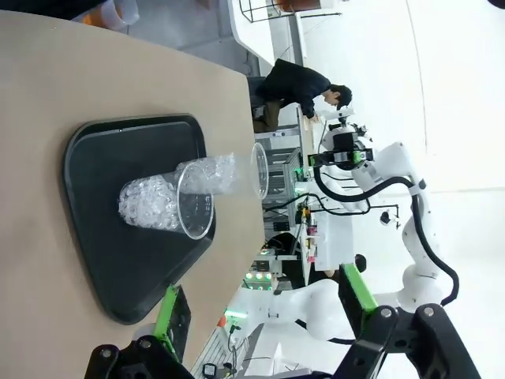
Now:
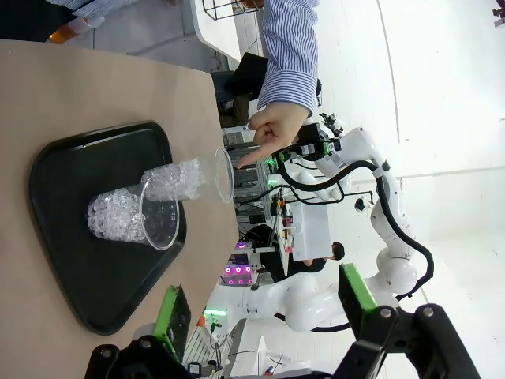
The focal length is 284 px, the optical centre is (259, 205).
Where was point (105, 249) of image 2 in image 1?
[134, 236]
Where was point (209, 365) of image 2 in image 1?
[224, 368]
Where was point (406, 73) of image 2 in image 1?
[436, 86]
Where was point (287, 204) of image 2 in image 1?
[312, 214]
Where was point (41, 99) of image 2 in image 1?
[80, 79]
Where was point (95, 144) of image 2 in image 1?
[132, 130]
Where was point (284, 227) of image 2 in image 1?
[308, 235]
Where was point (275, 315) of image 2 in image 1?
[296, 321]
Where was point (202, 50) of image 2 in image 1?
[234, 55]
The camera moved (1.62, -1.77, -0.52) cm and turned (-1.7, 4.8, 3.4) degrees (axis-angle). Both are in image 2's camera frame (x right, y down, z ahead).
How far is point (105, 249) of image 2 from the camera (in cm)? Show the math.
In image 1: (134, 236)
Lens distortion: too large to triangulate
Depth ≈ 36.4 cm
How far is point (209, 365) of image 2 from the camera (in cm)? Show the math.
In image 1: (224, 368)
Lens distortion: too large to triangulate
Depth ≈ 86.0 cm
